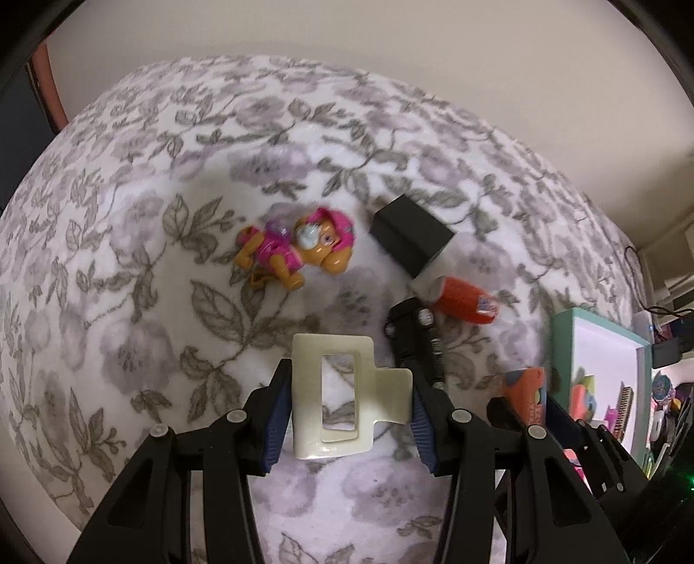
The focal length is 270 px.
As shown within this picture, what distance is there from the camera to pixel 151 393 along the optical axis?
13.8 centimetres

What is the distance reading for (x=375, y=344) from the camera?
17.6 cm

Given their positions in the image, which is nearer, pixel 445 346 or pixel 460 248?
pixel 445 346

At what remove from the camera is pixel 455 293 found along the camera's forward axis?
17.6cm

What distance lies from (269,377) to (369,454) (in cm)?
8.2

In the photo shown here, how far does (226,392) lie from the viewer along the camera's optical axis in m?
0.15

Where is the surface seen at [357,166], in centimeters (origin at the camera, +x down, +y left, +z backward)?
(-12.2, -1.0, -22.5)

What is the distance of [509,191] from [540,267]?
100mm

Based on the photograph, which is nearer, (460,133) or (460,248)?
(460,248)

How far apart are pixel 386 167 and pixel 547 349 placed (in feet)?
0.76

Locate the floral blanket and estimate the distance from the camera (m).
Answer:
(130, 217), 0.176 m

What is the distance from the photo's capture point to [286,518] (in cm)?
12.7

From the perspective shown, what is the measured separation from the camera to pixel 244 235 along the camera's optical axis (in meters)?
0.18

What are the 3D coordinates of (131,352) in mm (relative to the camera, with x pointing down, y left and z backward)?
(39, 156, -144)

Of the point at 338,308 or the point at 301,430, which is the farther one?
the point at 338,308

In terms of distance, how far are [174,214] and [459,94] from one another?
431mm

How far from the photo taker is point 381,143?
24.3 cm

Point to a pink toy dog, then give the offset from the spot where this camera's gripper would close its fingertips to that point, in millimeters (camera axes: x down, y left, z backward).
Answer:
(295, 247), offset (-67, 31, -33)

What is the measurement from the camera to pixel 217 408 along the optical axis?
0.15m
